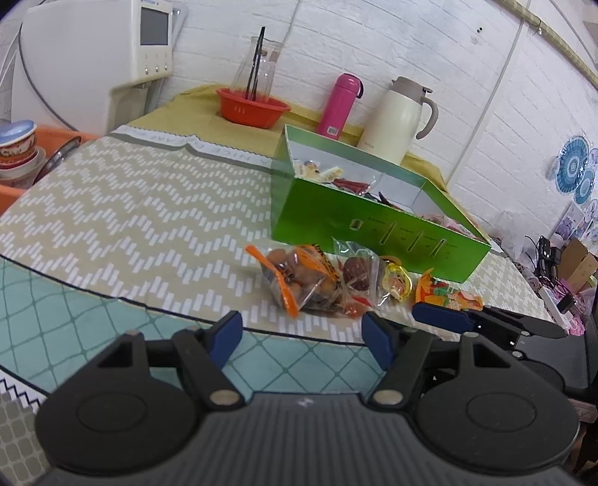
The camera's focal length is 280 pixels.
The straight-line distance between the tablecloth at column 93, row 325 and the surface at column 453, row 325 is 26.9 cm.
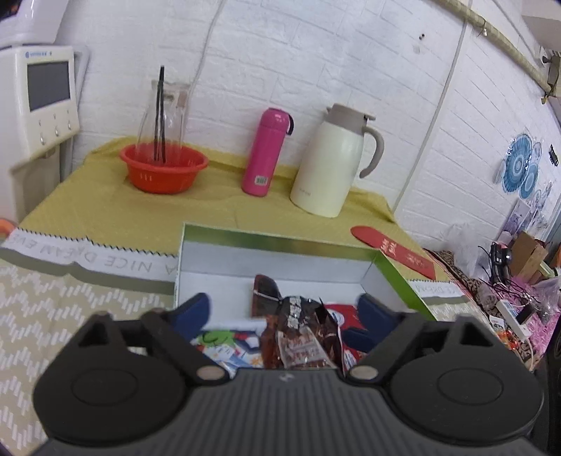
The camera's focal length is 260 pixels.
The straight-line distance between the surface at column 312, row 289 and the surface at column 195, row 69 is 51.7 cm.
